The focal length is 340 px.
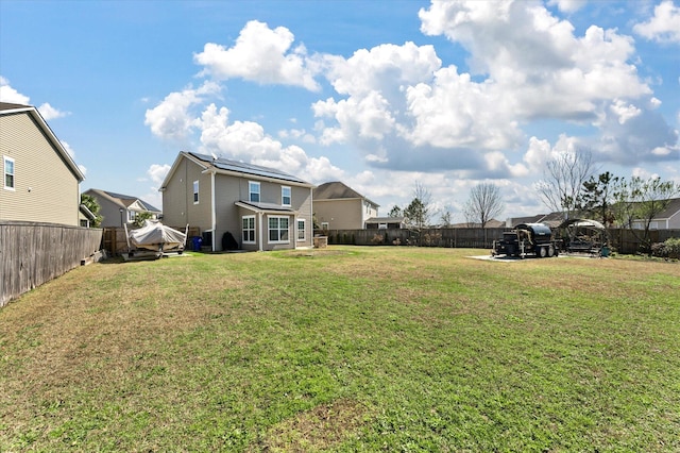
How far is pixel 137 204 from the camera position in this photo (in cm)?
4653

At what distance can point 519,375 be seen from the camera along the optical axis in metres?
4.21

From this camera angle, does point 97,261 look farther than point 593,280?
Yes

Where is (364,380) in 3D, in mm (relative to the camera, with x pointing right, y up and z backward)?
(304, -1871, -4113)

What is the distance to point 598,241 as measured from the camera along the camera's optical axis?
825 inches

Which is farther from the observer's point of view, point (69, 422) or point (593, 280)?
point (593, 280)

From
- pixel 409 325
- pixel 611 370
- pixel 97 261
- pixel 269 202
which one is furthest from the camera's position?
pixel 269 202

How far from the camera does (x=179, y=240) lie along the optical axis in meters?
16.9

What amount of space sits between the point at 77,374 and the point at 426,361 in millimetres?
4474

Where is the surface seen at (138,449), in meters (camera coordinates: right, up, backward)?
(-1.78, -1.97, -2.99)

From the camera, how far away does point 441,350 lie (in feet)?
16.1

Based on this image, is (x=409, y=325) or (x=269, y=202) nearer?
(x=409, y=325)

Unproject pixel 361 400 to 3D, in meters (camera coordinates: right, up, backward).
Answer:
(0.24, -1.90, -3.70)

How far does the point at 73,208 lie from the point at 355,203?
25.9 metres

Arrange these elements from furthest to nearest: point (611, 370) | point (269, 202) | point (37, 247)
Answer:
point (269, 202), point (37, 247), point (611, 370)

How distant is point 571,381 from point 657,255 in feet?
70.1

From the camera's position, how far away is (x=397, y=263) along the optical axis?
44.5ft

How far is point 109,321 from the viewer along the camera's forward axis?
5.94m

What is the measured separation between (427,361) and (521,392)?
1.14m

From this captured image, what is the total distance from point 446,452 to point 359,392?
114 centimetres

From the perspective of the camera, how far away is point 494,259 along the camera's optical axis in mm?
16266

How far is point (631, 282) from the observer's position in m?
9.83

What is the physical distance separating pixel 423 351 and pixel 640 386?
253 centimetres
